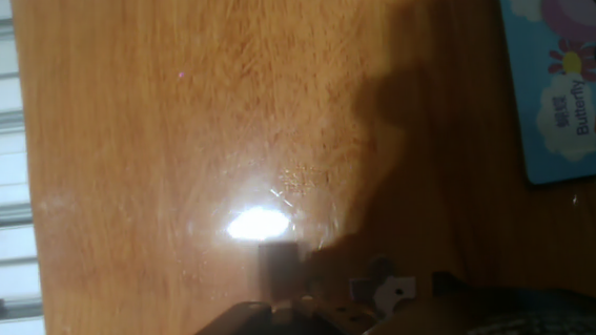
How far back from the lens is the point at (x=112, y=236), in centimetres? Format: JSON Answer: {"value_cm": 22.7}
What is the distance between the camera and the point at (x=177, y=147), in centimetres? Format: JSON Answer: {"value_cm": 22.7}
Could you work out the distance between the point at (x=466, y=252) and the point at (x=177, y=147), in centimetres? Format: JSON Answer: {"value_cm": 14.6}
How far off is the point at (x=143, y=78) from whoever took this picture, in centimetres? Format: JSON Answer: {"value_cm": 22.8}
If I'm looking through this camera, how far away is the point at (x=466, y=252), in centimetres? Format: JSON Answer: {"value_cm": 22.4}
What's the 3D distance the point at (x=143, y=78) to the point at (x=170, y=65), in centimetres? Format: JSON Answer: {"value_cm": 1.4}
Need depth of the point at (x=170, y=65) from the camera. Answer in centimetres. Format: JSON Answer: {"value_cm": 22.7}
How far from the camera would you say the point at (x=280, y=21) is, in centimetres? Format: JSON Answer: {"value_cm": 22.6}
